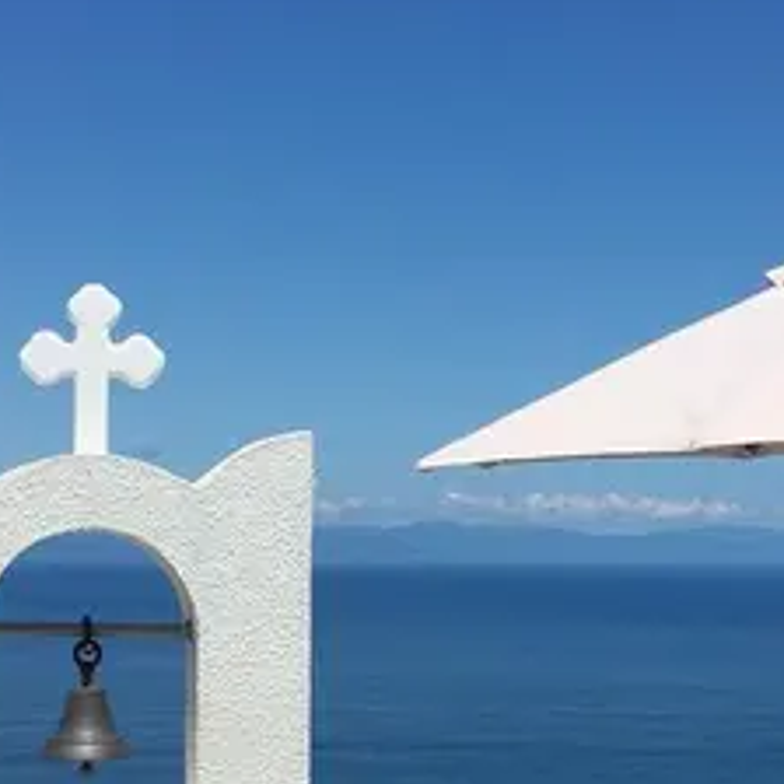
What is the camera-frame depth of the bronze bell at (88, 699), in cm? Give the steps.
Opposite edges: (100, 626), (64, 762)
Real span parallel to the image plane: about 24.1 cm
Span in the image = sqrt((100 - 64)^2 + (762 - 626)^2) = 141 px
Focal length: about 1730 px
Distance = focal length * real span / span in the image = 1730 * 24.1 / 141 = 295.7 cm
